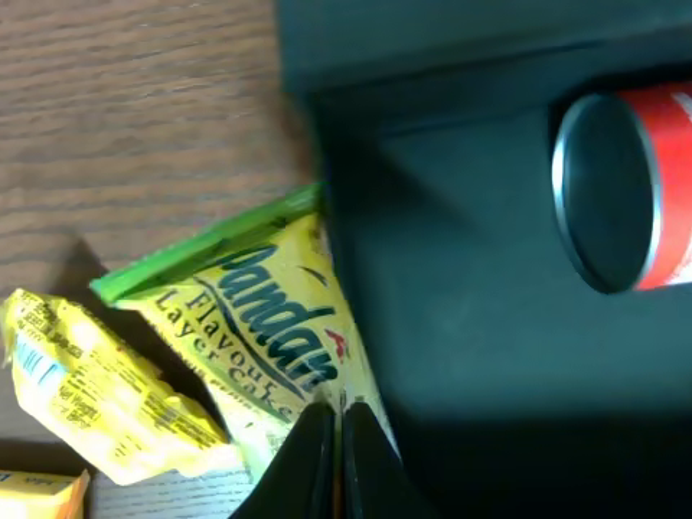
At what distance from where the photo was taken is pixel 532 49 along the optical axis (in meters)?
0.12

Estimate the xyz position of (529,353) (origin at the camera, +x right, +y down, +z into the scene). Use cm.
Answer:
(7.9, 4.1, 20.4)

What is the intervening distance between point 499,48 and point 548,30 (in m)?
0.01

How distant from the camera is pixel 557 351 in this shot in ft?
0.67

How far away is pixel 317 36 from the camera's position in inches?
4.72

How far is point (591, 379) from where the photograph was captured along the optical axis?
20.5 cm

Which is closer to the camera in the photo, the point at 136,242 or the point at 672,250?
the point at 672,250

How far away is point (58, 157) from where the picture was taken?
0.20 metres

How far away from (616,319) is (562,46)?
0.427 feet

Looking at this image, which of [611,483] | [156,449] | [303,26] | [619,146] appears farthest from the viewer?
[611,483]

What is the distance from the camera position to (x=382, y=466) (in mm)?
66

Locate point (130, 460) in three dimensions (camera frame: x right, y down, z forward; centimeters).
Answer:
(-8.8, 8.2, 18.8)

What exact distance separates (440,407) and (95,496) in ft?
0.55

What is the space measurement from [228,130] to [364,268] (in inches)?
3.25

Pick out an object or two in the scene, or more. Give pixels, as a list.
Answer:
- pandan packet [255, 325]

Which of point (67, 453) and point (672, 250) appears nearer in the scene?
point (672, 250)

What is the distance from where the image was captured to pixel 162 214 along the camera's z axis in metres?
0.20

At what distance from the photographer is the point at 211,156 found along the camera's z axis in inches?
7.86
